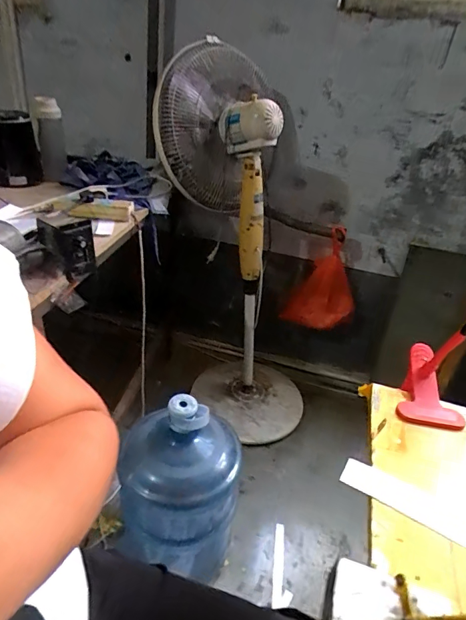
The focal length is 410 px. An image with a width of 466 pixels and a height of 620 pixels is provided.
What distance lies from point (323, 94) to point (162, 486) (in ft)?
3.76

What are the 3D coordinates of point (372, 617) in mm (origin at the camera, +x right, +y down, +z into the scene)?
(96, 213, 287)

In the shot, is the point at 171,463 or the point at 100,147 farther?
the point at 100,147

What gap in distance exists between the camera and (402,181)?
1217 mm

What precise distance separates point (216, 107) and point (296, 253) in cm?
58.6

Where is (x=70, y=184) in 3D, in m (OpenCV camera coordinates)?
(-0.430, -0.333, 1.097)

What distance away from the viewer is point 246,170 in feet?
3.64

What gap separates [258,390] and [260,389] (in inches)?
0.50

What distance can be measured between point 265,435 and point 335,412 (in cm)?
28.5

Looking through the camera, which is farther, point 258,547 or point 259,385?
point 259,385

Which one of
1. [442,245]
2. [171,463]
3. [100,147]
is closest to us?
[171,463]

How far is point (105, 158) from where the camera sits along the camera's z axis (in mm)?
1172

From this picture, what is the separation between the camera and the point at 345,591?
0.30 meters

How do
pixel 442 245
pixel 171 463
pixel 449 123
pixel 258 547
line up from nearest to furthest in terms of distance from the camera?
pixel 171 463 → pixel 258 547 → pixel 449 123 → pixel 442 245

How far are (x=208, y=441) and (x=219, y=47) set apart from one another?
1014mm

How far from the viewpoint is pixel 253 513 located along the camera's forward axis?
3.698 ft

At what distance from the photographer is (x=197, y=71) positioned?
109.6cm

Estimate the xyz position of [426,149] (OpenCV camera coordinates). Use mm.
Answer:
(568, -470, 1215)

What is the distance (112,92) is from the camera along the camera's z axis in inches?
54.59

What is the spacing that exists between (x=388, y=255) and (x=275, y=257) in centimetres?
39.2

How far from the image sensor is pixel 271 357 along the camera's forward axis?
166.4cm

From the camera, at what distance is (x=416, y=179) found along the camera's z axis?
1.29 metres
